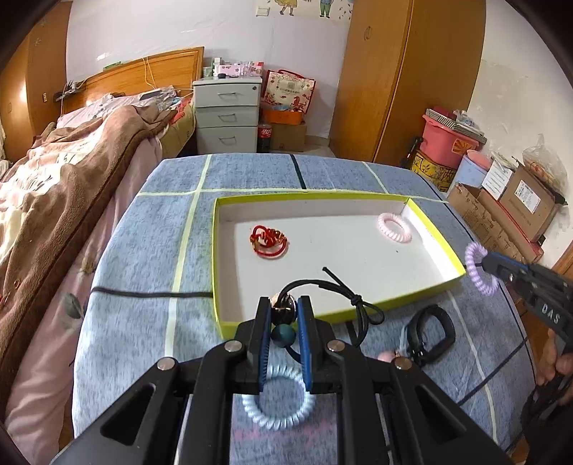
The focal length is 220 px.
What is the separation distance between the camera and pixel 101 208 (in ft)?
1.296

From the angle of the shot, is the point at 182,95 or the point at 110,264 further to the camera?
the point at 182,95

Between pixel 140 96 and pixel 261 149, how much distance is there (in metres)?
0.992

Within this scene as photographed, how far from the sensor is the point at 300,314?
0.327 feet

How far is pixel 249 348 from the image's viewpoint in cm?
7.1

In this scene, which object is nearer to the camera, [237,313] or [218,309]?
[218,309]

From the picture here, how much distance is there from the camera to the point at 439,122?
0.778 meters

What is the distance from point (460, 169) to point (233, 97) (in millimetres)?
1264

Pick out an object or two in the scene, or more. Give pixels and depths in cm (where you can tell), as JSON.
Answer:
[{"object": "blue checked cloth", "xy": [143, 250], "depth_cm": 20.7}, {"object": "bed", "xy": [53, 172]}, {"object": "red ornament", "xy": [269, 242], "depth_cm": 23.0}, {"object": "pale blue coil tie", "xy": [274, 405]}, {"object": "pink coil tie", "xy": [394, 227]}, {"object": "yellow-green tray", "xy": [436, 234], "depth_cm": 25.2}]

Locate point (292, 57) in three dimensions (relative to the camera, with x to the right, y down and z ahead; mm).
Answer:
(50, -1329, 1278)

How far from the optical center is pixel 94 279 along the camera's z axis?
6.45 inches

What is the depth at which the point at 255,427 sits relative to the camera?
0.361 feet

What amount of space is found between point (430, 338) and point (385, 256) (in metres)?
0.111

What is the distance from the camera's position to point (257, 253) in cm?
22.2

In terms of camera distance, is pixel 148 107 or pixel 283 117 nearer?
pixel 148 107

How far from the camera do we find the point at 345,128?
139.5cm

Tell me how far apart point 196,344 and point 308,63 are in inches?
72.23

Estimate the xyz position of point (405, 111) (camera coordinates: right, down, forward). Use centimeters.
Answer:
(59.9, -62.2, 87.6)
